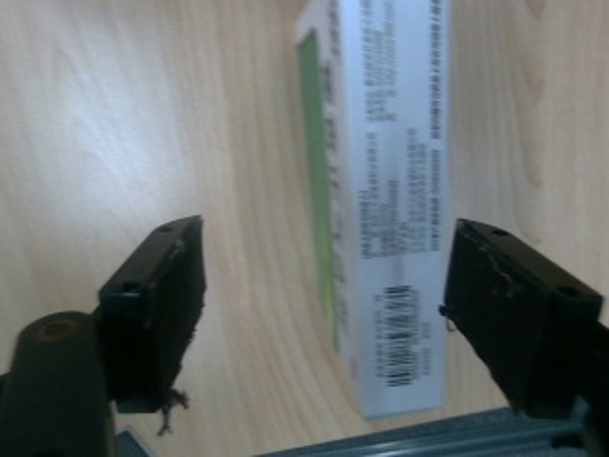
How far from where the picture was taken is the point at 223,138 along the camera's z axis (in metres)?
0.195

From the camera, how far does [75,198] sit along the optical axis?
194 mm

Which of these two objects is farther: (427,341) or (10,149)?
(10,149)

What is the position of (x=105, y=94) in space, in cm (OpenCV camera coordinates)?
(-9.0, -6.1, 18.3)

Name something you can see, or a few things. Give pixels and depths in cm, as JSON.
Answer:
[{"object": "carton", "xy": [387, 191], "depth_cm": 11.7}]

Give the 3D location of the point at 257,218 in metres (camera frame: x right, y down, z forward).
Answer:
(-0.024, -0.005, 0.208)

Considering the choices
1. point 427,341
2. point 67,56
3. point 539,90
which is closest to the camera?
point 427,341

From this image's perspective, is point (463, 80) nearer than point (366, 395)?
No

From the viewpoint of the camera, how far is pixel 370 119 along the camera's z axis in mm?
111

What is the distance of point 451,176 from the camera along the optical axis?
0.214 meters

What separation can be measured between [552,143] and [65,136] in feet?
0.784

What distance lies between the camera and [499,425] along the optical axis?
10.45 inches

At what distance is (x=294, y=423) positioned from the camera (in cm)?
24.8

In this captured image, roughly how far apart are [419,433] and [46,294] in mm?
232

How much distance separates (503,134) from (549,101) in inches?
1.04

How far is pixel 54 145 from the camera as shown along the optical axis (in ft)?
0.611

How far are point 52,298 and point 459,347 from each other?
227 mm

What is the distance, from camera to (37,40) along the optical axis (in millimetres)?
173
